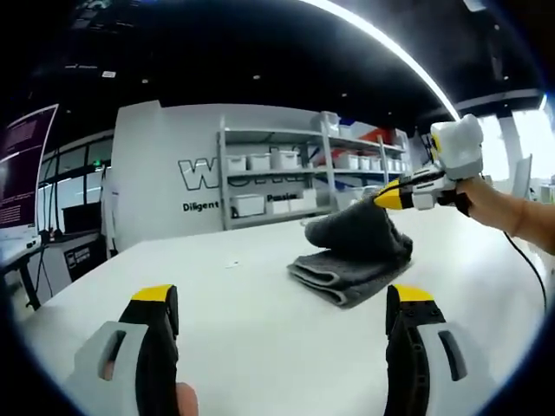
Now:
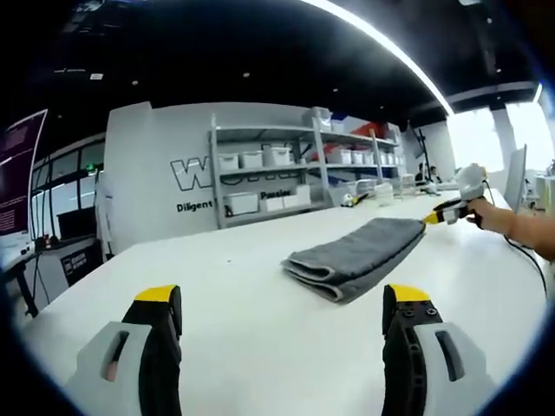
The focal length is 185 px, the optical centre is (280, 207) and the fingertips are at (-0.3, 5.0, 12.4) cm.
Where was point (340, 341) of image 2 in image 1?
[343, 343]
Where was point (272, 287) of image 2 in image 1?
[276, 289]
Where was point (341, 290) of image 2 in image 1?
[345, 295]
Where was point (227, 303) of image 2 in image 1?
[232, 303]
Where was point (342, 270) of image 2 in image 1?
[346, 276]
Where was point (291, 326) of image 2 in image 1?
[296, 327]
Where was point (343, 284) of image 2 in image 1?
[348, 289]
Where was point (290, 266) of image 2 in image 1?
[296, 270]
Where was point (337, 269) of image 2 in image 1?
[342, 274]
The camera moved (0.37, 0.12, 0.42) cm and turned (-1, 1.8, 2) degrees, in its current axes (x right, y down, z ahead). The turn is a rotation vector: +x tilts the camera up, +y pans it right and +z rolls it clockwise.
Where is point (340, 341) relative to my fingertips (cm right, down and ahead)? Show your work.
Match in image 1: (343, 343)
Lens distortion: too large to triangulate
Depth by eye ≈ 13.4 cm
Right of the camera ≈ 5.7 cm
Down from the camera ≈ 12.8 cm
Offset = (right, down, depth) - fingertips = (5.7, 12.8, 13.4) - (-0.3, 5.0, 12.4) = (6.0, 7.8, 1.0) cm
Between the fingers? no
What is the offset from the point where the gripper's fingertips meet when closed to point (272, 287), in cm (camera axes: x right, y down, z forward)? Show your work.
Match in image 1: (276, 289)
Lens distortion: small
With the camera's turn undone = (276, 289) rotated by (1, -1.8, -2) degrees = (273, 285)
Parallax in y = 285 - 287 = -2 px, too small to triangulate
Depth by eye ≈ 27.7 cm
Right of the camera ≈ -1.3 cm
Down from the camera ≈ 12.8 cm
Offset = (right, down, depth) - fingertips = (-1.3, 12.8, 27.7) - (-0.3, 5.0, 12.4) = (-1.0, 7.8, 15.3) cm
Between the fingers? no
